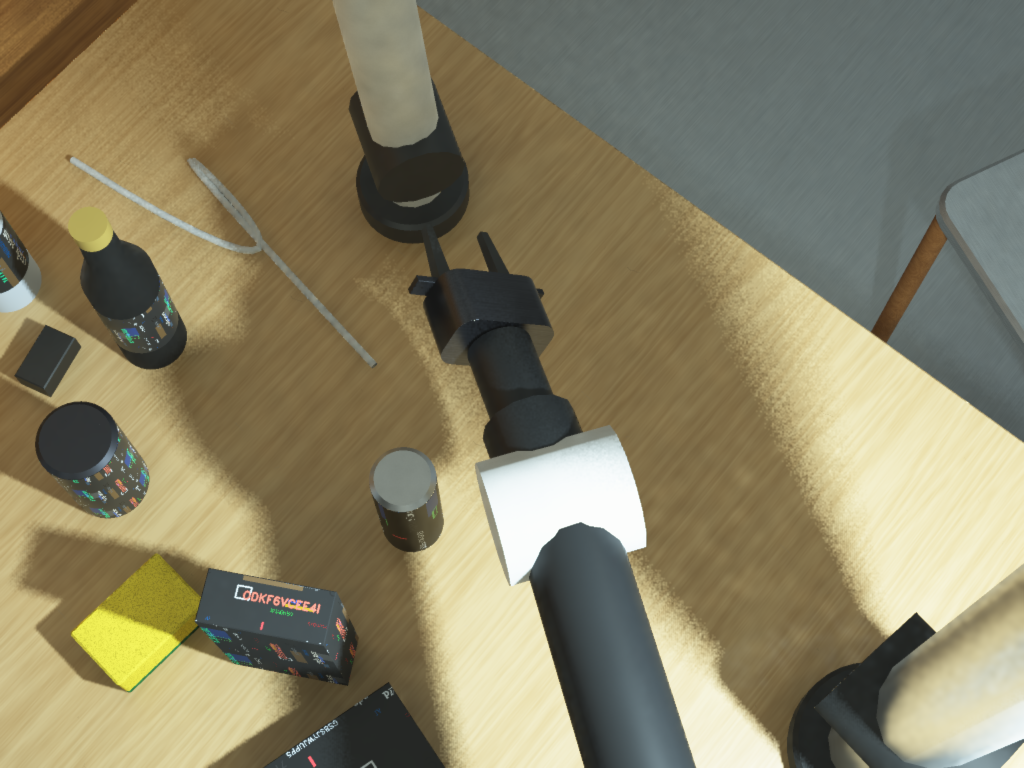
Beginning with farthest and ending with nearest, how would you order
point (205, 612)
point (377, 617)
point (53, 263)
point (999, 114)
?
point (999, 114), point (53, 263), point (377, 617), point (205, 612)

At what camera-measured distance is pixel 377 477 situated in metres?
1.228

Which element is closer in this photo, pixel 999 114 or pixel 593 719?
pixel 593 719

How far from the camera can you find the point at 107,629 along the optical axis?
128.2 cm

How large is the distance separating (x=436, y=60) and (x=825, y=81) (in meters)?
1.183

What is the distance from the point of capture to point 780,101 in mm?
2519

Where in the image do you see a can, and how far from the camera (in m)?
(92, 459), 1.247 m

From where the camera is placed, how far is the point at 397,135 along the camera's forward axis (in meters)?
1.296

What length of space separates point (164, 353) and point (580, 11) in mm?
1396

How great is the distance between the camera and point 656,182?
146.7 centimetres

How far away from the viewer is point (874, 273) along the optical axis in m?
2.414

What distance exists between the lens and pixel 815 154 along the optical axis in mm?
2486

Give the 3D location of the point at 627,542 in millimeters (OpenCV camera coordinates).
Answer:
(77, 106, 1051)

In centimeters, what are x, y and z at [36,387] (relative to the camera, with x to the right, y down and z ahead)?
(-41.7, 0.3, 138.1)

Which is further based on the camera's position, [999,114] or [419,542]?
[999,114]

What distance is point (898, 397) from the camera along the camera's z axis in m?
1.392

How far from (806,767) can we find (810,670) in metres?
0.091

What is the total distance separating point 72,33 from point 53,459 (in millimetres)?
564
